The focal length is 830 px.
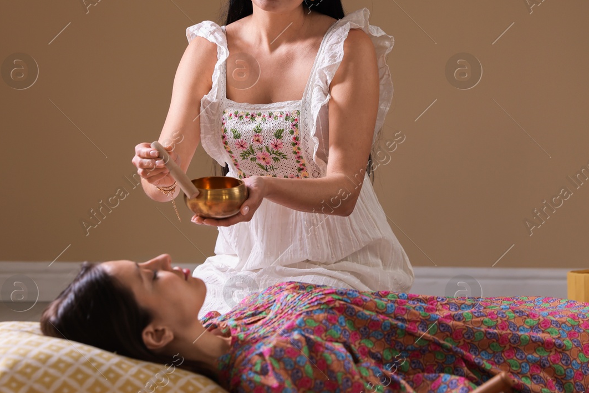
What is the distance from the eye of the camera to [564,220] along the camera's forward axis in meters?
3.61

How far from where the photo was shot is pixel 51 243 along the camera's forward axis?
3.91 m

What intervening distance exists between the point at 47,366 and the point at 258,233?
77 centimetres

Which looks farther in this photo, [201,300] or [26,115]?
[26,115]

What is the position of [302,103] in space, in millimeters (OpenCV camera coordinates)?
(21, -239, 2141)

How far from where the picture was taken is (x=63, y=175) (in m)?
3.87

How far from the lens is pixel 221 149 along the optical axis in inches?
88.6

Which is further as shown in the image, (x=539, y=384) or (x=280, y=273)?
(x=280, y=273)

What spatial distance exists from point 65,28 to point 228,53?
1.83 meters

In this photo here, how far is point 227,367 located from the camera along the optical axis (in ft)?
5.44

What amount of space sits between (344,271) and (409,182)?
1680 mm

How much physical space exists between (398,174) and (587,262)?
36.4 inches

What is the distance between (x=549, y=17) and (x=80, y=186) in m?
2.24

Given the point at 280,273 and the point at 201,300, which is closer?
the point at 201,300

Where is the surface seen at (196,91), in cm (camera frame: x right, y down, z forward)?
(-26, -28, 226)

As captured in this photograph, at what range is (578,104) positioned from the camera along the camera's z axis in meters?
3.57

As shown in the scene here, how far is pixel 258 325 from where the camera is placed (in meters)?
1.75

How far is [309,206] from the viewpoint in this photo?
6.34 feet

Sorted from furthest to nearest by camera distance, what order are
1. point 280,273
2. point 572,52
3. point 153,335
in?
point 572,52
point 280,273
point 153,335

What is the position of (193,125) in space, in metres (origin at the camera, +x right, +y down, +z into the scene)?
(-0.27, -0.19, 2.23)

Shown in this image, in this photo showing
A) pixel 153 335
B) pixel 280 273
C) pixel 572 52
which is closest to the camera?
pixel 153 335

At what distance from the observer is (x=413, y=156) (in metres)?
3.69

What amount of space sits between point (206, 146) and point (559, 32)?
2.02 metres
